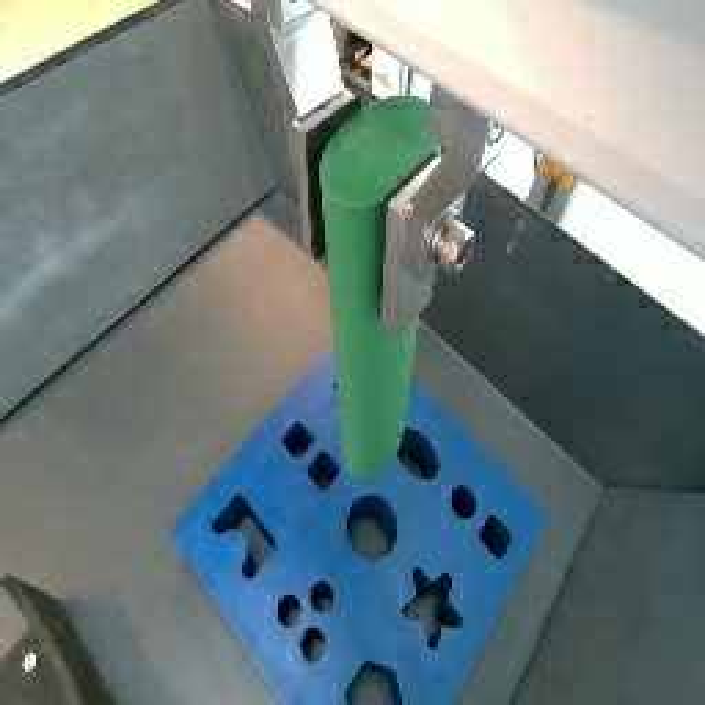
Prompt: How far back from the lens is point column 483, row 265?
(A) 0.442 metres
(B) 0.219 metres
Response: (A)

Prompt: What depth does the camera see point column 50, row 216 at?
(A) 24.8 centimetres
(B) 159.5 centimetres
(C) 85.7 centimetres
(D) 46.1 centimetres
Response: (D)

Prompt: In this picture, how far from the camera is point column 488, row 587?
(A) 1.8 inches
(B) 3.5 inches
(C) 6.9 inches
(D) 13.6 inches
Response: (D)

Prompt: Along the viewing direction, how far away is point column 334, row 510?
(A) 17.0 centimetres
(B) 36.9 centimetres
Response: (B)

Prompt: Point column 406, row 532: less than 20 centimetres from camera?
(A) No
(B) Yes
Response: (A)

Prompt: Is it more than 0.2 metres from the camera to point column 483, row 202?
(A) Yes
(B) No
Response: (A)

